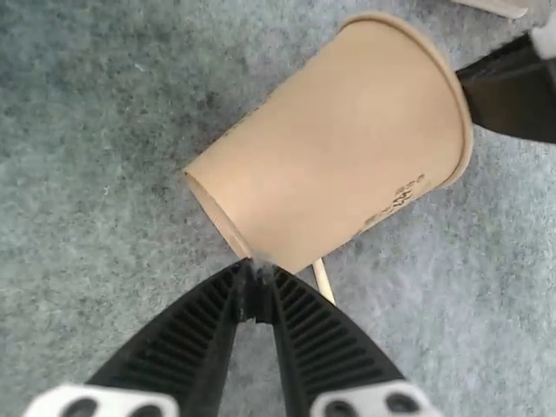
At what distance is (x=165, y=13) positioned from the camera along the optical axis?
16.1 cm

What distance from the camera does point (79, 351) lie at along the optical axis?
147mm

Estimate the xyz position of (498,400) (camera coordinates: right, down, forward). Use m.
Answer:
(0.142, 0.124, 0.250)

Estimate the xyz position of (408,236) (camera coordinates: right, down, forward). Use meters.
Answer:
(0.074, 0.017, 0.217)

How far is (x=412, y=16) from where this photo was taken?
9.04 inches

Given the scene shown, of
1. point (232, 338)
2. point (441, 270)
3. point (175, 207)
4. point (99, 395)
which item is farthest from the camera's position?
point (441, 270)

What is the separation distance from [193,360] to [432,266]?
0.566 ft

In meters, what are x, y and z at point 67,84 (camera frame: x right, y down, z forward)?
(-0.076, -0.044, 0.145)

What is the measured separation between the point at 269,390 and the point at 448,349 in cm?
11.3

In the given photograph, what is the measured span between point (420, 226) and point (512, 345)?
0.114m

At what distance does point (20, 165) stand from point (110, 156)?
0.030 m

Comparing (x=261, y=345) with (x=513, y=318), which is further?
(x=513, y=318)

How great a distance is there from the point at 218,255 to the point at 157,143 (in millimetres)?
53

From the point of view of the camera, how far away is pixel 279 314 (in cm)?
10.7

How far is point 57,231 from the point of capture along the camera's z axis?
0.470ft

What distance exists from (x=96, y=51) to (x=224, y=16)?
5.7cm

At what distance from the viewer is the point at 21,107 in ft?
0.453

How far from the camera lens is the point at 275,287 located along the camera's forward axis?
119mm

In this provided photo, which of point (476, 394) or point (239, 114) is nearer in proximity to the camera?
point (239, 114)

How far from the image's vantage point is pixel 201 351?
0.093 m

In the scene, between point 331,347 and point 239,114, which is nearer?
point 331,347

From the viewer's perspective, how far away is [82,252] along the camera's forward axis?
147 millimetres

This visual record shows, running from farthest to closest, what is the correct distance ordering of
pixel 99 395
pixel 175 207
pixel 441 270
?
pixel 441 270
pixel 175 207
pixel 99 395
